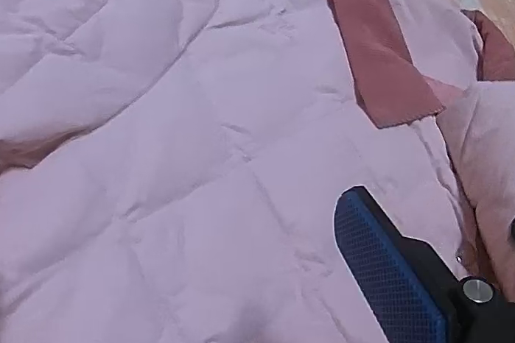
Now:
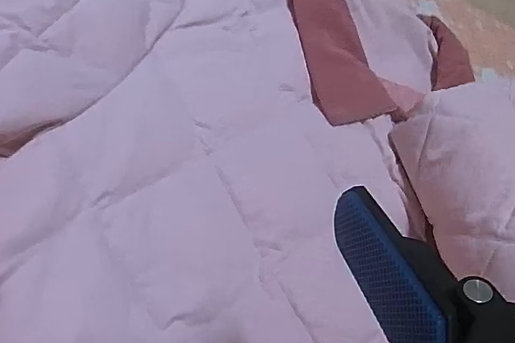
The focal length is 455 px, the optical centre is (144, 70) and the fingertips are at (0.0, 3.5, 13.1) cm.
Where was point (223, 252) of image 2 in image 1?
[261, 267]
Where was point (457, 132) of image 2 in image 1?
[498, 133]
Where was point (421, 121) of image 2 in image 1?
[461, 121]
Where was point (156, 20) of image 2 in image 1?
[189, 20]
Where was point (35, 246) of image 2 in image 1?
[59, 263]
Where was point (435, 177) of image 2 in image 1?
[480, 180]
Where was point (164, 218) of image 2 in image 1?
[198, 232]
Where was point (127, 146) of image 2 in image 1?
[158, 155]
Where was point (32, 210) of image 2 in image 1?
[55, 224]
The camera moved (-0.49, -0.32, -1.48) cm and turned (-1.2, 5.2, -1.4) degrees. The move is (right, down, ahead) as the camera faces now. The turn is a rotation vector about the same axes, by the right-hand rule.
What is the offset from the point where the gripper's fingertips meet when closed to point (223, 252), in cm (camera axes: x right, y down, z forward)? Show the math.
Same point in image 1: (261, 267)
Lens distortion: too large to triangulate
Depth ~ 20.7 cm
Right of the camera ~ 3.9 cm
Down from the camera ~ 8.9 cm
From the fingertips = (right, down, depth) - fingertips = (3.9, 8.9, 20.7) - (0.0, 3.5, 13.1) = (3.9, 5.4, 7.6) cm
Between the fingers? no
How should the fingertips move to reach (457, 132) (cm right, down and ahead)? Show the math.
Same point in image 1: (498, 133)
Lens distortion: too large to triangulate
Depth ~ 24.2 cm
Right of the camera ~ 20.3 cm
Down from the camera ~ 4.1 cm
From the fingertips = (right, down, depth) - fingertips = (20.3, 4.1, 24.2) - (0.0, 3.5, 13.1) = (20.3, 0.6, 11.1) cm
Between the fingers? no
